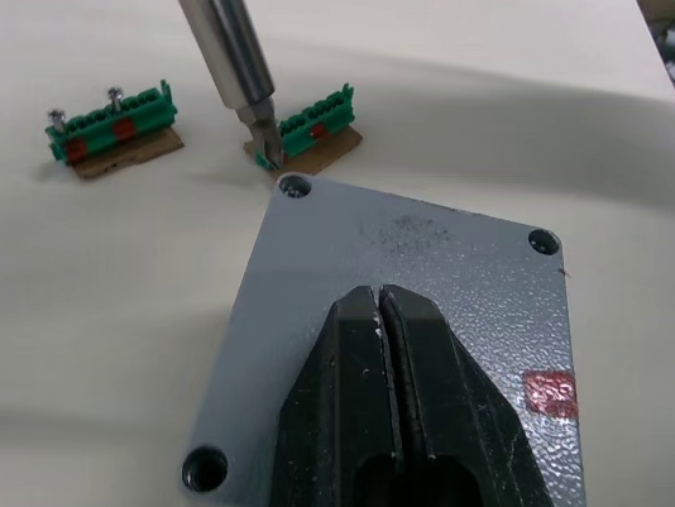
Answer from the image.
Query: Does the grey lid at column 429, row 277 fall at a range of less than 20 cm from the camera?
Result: Yes.
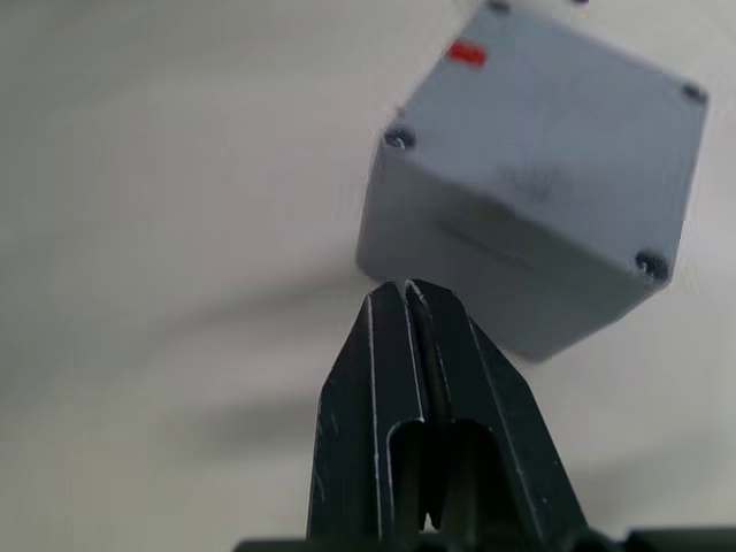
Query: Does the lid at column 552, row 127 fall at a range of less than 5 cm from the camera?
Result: No.
